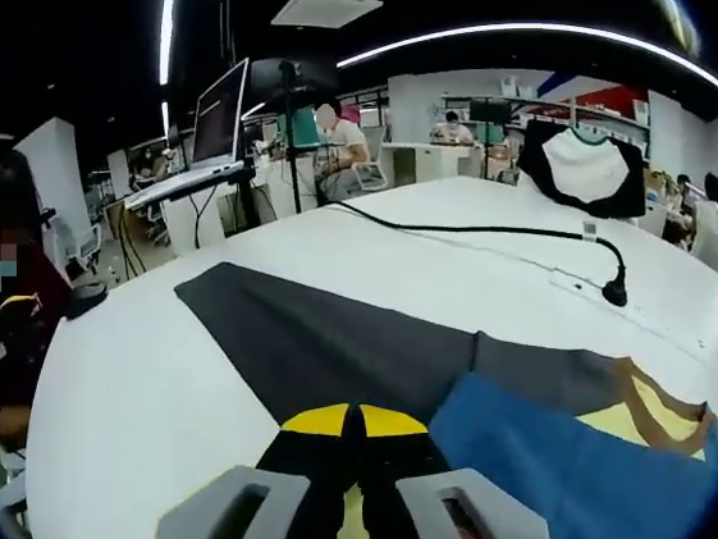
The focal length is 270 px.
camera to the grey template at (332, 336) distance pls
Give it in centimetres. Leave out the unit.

20.6

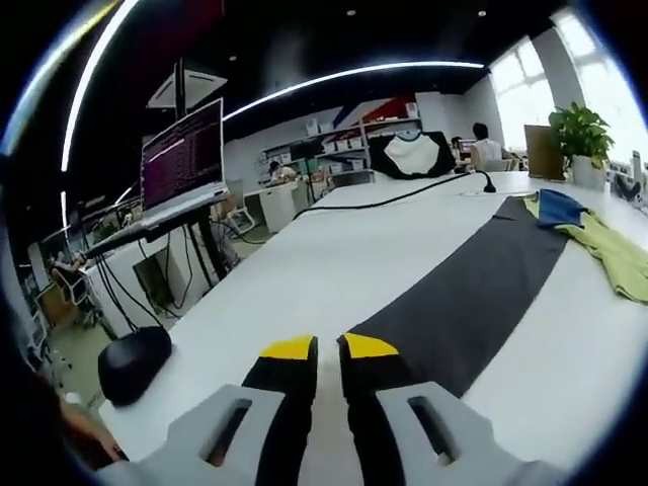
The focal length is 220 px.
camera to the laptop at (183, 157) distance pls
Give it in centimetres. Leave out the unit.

42.0

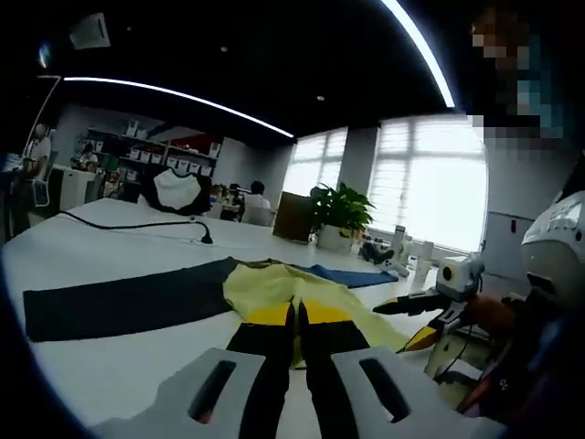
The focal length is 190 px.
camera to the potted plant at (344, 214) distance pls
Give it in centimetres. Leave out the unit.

97.1

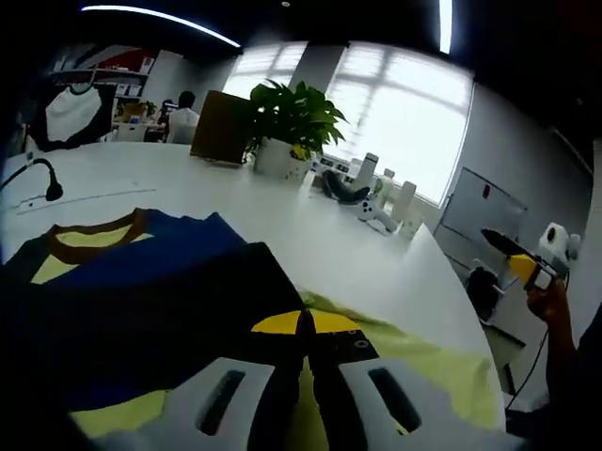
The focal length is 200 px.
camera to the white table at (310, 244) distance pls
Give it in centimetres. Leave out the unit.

28.7

